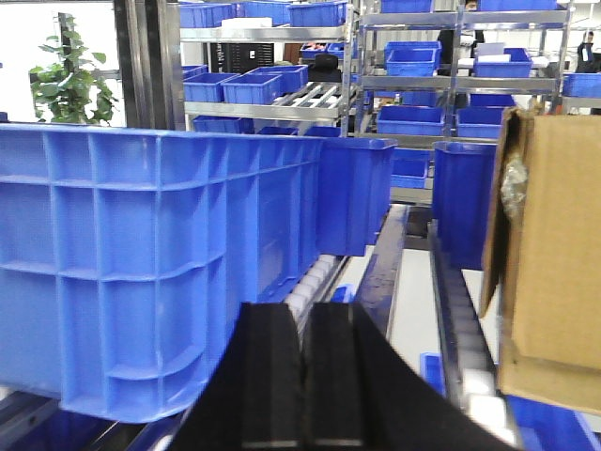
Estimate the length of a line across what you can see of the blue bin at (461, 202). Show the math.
Actual span ~ 17.0 cm
Edge pixels: (458, 267), (465, 143)
Apparent span = sqrt((465 - 458)**2 + (267 - 143)**2) = 124 px
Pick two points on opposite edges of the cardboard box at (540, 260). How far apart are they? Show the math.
Actual span ~ 19.4 cm
Edge pixels: (540, 116), (540, 399)
Apparent span = 399 - 116 = 283 px
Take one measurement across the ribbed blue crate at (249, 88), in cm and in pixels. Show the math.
Actual span ~ 36.3 cm
Edge pixels: (223, 88), (281, 88)
Apparent span = 281 - 223 = 58 px
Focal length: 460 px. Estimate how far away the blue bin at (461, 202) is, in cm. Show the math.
Depth = focal length * actual span / apparent span = 460 * 17.0 / 124 = 63.1 cm
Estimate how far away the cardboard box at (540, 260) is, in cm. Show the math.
Depth = focal length * actual span / apparent span = 460 * 19.4 / 283 = 31.5 cm
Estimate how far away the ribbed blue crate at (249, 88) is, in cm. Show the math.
Depth = focal length * actual span / apparent span = 460 * 36.3 / 58 = 287.9 cm
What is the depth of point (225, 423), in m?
0.073
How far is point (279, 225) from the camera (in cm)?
46.8
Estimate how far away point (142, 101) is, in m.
0.954
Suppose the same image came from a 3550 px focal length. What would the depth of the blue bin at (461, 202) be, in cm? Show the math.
Depth = focal length * actual span / apparent span = 3550 * 17.0 / 124 = 486.7 cm
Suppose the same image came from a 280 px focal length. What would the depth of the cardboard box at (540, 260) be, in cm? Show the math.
Depth = focal length * actual span / apparent span = 280 * 19.4 / 283 = 19.2 cm
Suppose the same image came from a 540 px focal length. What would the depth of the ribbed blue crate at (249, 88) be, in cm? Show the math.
Depth = focal length * actual span / apparent span = 540 * 36.3 / 58 = 338.0 cm
